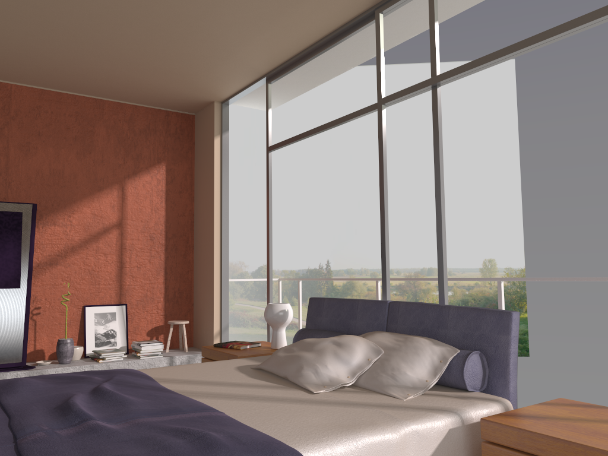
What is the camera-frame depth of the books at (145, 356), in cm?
568.1
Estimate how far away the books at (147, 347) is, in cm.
568.4
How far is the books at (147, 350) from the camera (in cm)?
568.1
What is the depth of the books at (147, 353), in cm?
566.1
